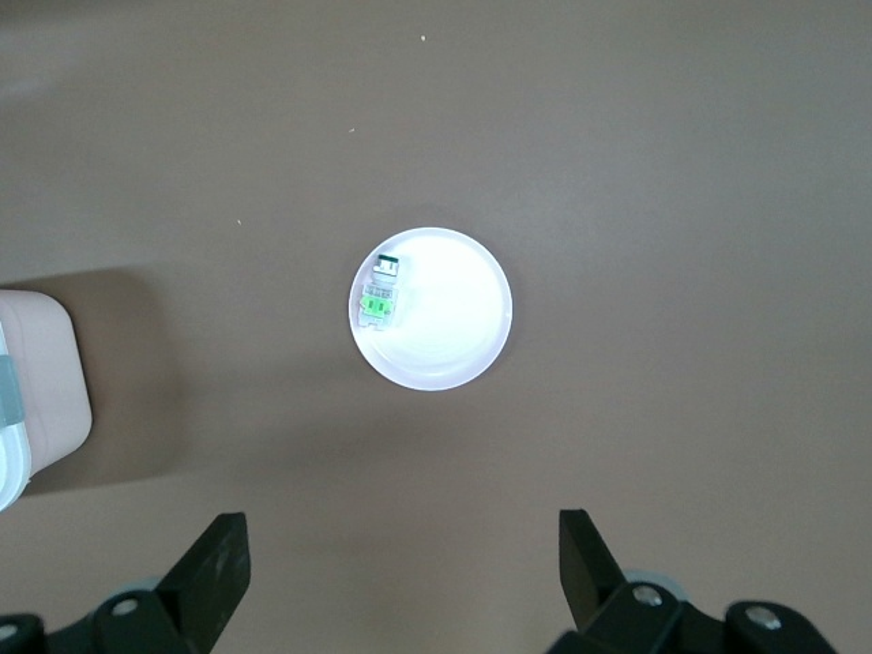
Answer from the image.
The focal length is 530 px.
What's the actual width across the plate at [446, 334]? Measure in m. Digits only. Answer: 0.183
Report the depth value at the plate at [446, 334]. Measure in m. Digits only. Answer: 0.610
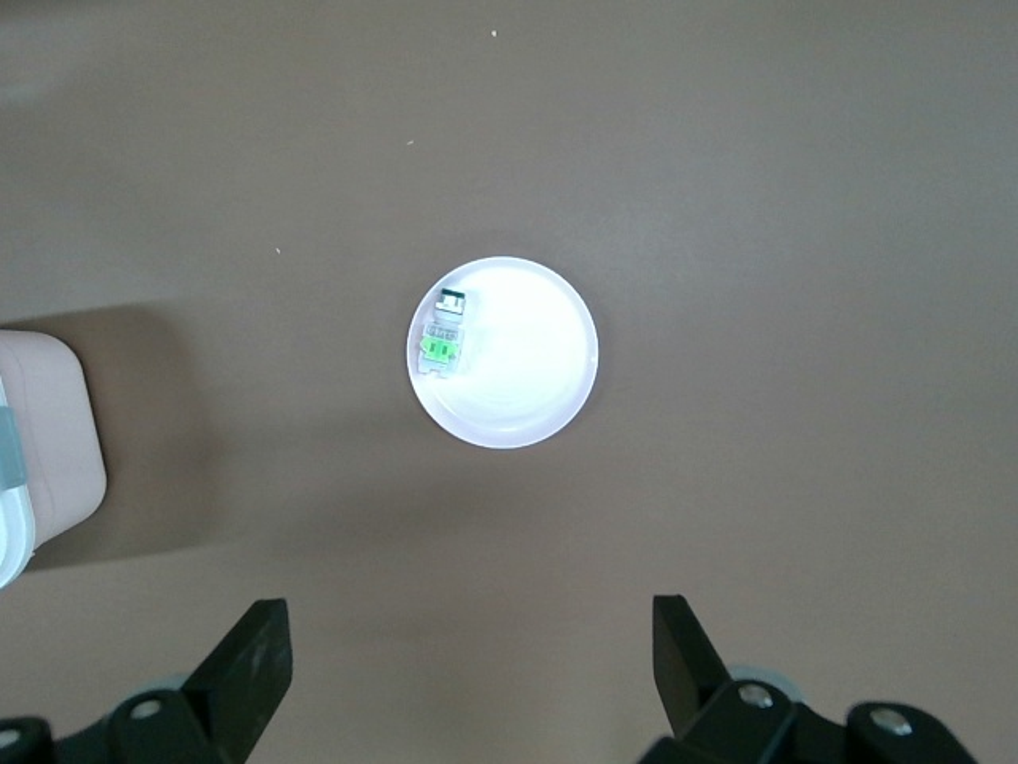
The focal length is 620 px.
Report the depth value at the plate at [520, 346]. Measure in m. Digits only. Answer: 0.603
